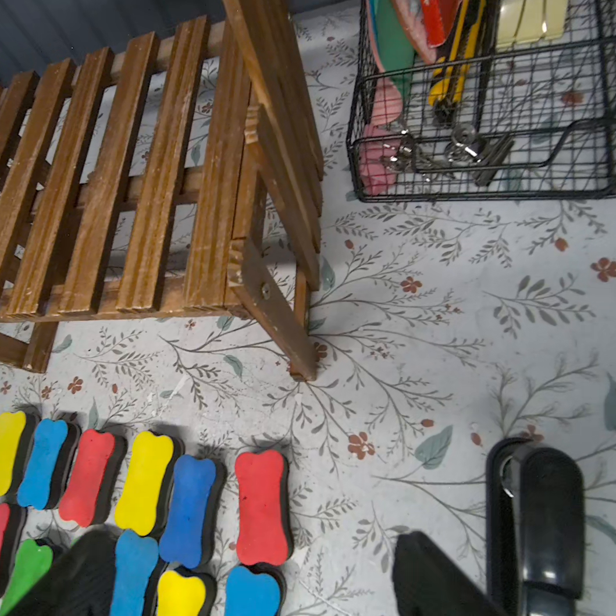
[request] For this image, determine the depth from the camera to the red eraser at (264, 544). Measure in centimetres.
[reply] Approx. 27 centimetres.
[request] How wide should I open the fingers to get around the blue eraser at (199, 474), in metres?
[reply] Approx. 0.04 metres.
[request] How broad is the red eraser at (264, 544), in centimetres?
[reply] Approx. 4 centimetres.
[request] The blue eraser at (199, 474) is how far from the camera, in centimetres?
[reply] Approx. 31 centimetres.
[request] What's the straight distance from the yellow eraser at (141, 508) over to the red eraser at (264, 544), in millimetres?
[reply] Approx. 107 millimetres.
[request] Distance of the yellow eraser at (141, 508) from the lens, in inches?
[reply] Approx. 12 inches.
